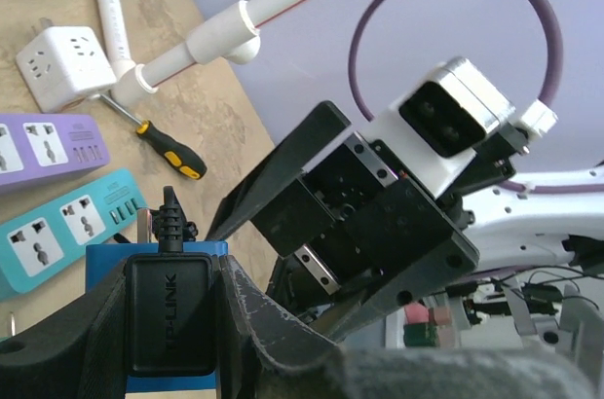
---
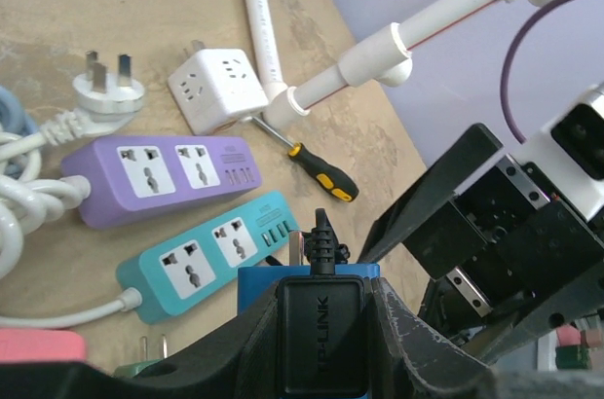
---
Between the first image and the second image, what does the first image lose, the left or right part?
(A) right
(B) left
(B)
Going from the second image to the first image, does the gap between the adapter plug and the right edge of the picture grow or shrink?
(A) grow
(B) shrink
(A)
